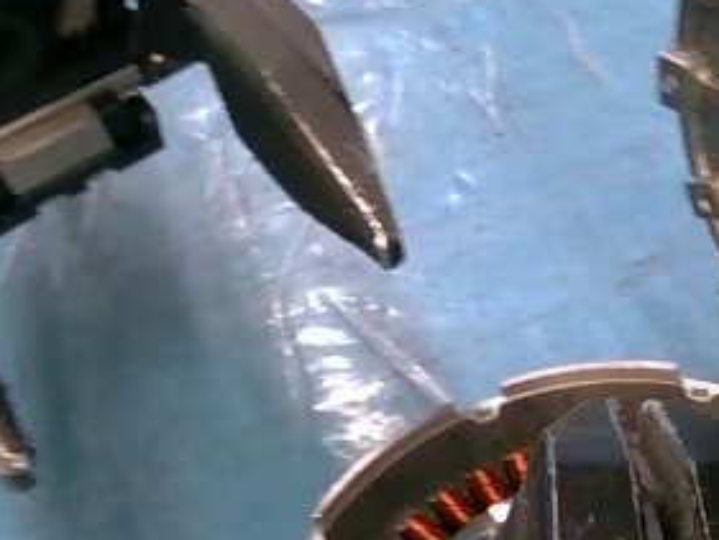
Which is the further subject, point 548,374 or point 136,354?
point 136,354

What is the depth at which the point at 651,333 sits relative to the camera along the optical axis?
8.10 inches

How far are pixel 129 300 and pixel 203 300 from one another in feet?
0.065

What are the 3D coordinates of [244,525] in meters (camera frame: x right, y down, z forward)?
(-0.021, 0.049, 0.194)

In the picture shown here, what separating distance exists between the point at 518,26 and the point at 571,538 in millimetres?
272

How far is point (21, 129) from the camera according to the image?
0.178 metres

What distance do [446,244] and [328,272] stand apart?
2.9 centimetres

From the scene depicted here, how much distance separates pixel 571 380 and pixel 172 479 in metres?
0.089

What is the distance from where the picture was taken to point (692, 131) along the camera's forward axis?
13.4 centimetres

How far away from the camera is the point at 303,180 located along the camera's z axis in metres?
0.157

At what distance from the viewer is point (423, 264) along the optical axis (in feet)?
0.788

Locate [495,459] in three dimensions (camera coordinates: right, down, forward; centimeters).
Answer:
(2.2, 3.0, 15.9)

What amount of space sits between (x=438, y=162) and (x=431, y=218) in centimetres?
2.4

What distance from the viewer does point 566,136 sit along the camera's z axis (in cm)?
26.9

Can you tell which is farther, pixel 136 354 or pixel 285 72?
pixel 136 354

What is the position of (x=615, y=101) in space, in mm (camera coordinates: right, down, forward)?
(71, -47, 278)

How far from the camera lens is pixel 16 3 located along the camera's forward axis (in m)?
0.169

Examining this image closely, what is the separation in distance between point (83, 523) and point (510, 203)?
122 millimetres

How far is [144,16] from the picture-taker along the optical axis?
18.1cm

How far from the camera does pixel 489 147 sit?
272mm
